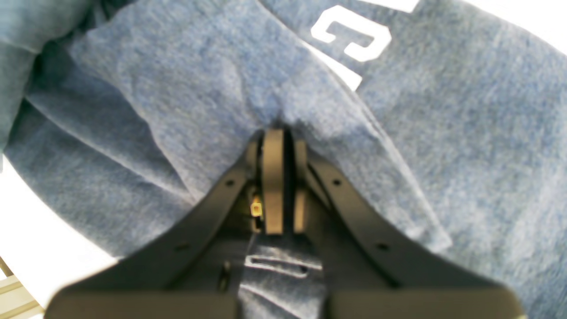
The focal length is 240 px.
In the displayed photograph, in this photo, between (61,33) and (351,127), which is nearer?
(351,127)

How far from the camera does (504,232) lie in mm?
102

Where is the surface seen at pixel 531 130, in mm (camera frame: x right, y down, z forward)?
(107, -13, 103)

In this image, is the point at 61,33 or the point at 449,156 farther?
the point at 61,33

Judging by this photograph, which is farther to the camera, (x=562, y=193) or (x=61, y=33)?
(x=61, y=33)

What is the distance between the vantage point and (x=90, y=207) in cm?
13.5

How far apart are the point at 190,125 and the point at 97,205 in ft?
0.235

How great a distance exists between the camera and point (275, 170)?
94 millimetres

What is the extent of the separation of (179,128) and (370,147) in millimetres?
91

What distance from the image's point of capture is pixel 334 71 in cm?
10.8

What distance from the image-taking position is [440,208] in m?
0.098

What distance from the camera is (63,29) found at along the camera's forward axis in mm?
144

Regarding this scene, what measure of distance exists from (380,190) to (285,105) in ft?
0.180

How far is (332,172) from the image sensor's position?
0.086m

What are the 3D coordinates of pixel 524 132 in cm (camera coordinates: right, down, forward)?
(10.4, -1.2, 10.4)

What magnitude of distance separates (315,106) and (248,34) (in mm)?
51

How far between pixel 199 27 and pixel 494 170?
0.156m

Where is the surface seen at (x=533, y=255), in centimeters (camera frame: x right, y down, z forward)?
(10.8, 4.1, 10.3)

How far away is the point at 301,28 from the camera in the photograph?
0.386 ft

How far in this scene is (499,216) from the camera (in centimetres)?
10.2

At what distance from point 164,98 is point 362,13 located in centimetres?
10.9
